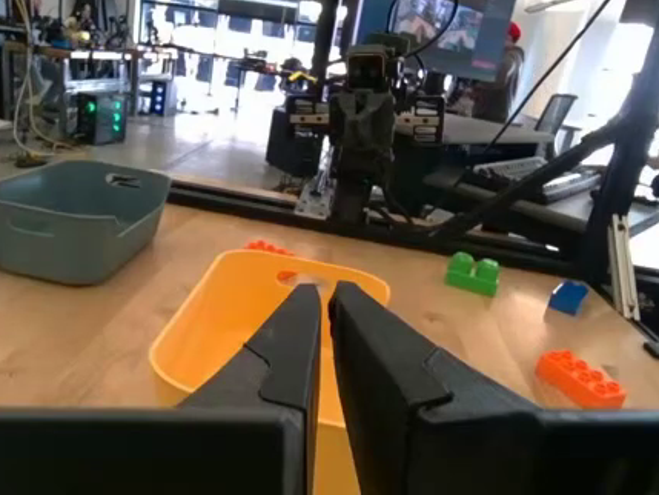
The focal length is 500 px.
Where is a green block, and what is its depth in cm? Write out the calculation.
Pixel: (475, 279)
Edge pixels: (449, 267), (498, 280)
Span in pixels = √((498 − 449)² + (280 − 267)²) = 51 px
True span ≈ 6.1 cm
Distance from the camera = focal length × true span ÷ span in pixels = 500 × 6.1 ÷ 51 = 59.8 cm
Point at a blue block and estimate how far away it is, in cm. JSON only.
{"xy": [570, 292], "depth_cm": 62.7}
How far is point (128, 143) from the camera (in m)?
4.519
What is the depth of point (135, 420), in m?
0.036
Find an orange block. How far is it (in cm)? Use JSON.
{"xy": [587, 386], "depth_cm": 42.3}
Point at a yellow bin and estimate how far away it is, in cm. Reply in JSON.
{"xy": [238, 294], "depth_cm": 43.6}
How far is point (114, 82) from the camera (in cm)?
475.8
